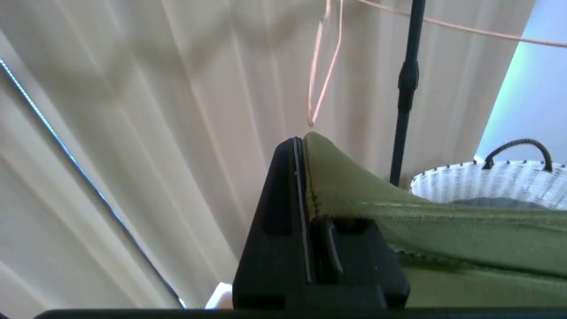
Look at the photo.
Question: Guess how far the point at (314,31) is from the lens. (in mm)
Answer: around 661 mm

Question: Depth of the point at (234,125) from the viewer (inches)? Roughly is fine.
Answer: around 28 in

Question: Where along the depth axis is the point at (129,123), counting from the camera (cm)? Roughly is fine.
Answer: around 62 cm

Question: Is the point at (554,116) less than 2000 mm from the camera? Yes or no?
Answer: yes

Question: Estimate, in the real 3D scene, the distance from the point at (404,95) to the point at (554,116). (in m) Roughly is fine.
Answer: around 0.85 m

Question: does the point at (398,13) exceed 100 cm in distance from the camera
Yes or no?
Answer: no

